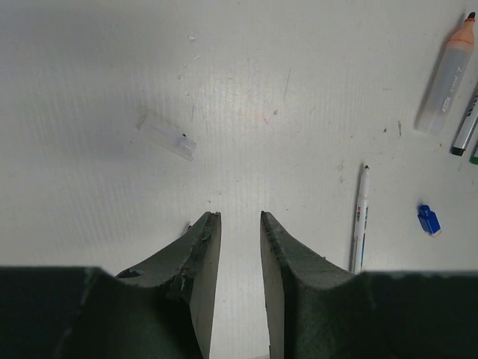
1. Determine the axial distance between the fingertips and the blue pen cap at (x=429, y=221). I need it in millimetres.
85 millimetres
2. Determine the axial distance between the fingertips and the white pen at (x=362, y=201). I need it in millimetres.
84 millimetres
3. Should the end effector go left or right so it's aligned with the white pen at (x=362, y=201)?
Right
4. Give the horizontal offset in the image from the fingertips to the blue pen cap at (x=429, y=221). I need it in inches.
8 inches to the right
